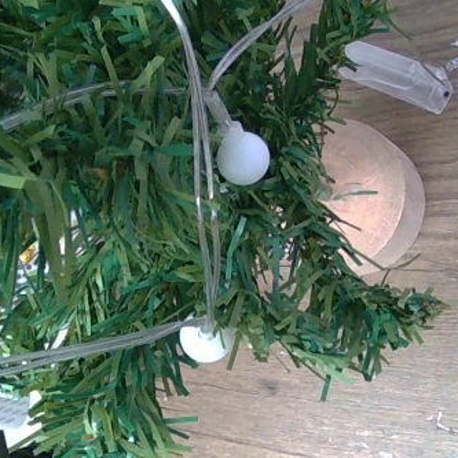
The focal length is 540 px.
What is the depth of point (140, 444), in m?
0.148
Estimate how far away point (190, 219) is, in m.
0.118
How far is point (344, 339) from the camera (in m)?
0.149
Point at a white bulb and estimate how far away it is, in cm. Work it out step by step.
Position in the image: (242, 154)
Endpoints: (227, 181), (256, 135)
Span in pixels = sqrt((256 - 227)**2 + (181 - 135)**2) = 54 px
Real span ~ 1.5 cm
Distance from the camera = focal length * real span / span in pixels = 540 * 1.5 / 54 = 15.0 cm
